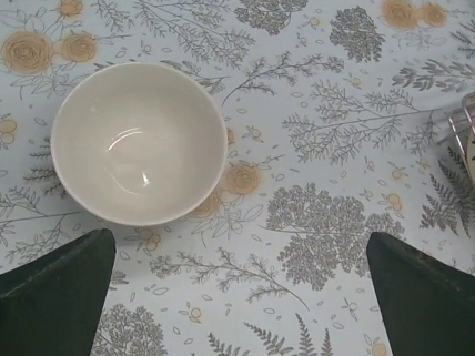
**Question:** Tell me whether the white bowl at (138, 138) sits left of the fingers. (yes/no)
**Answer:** yes

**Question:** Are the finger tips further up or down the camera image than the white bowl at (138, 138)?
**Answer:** down

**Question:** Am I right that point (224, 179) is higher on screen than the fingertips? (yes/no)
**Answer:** yes

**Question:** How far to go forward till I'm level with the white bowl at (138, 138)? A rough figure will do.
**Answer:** roughly 17 centimetres

